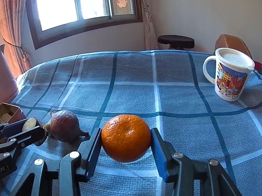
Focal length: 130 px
the orange mandarin located at (126,137) depth from viewpoint ... 9.8 cm.
the orange mandarin located at (126,137) span across ... 4.3 cm.
camera range to the lidded cartoon mug located at (229,78) ... 18.0 cm.
